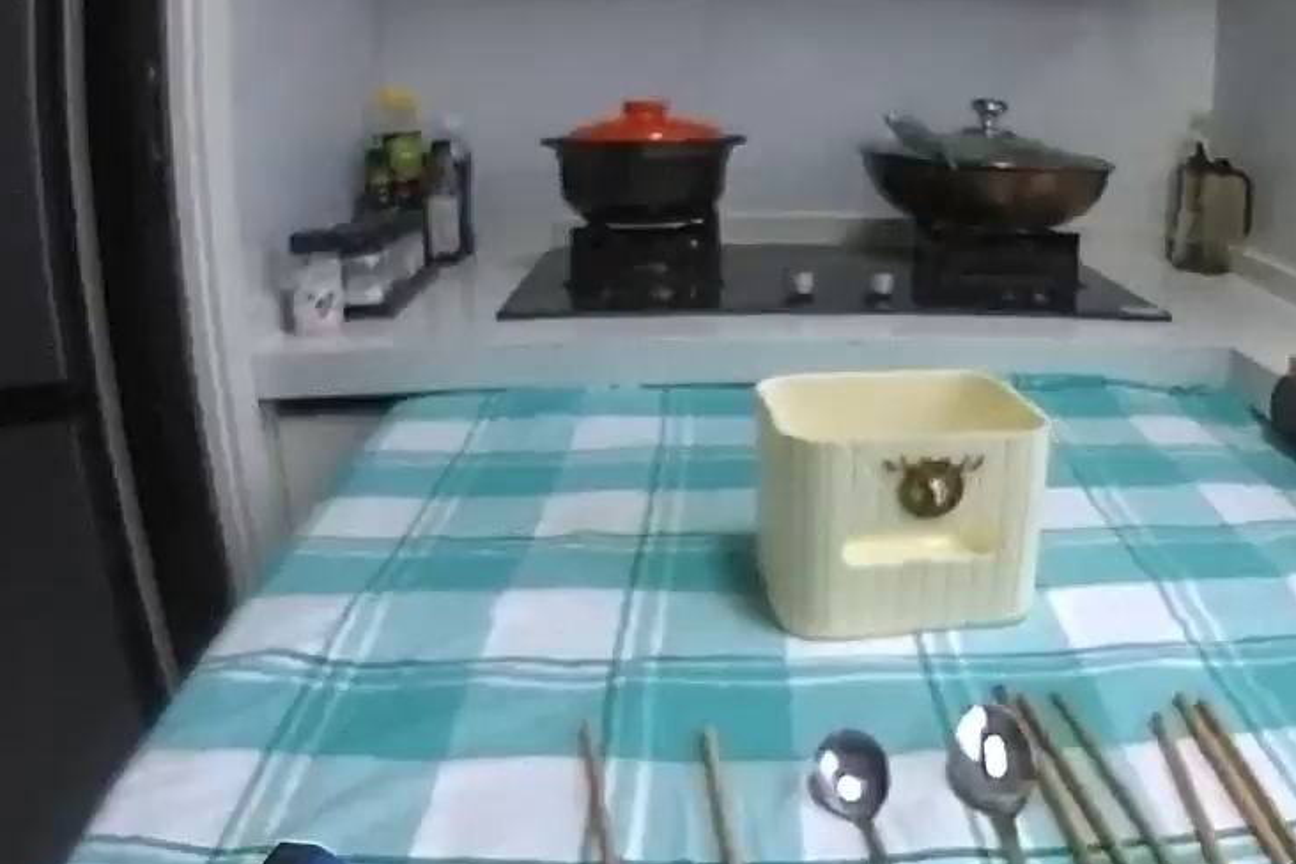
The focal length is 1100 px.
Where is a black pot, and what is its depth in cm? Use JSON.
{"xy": [625, 185], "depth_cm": 119.6}
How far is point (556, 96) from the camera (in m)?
1.44
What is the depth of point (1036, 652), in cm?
62.2
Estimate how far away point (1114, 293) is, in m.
1.27
